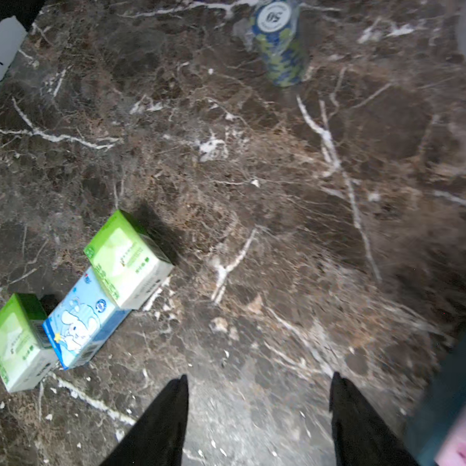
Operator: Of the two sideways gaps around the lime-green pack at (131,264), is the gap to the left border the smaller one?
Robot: yes
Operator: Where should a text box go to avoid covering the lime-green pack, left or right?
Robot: right
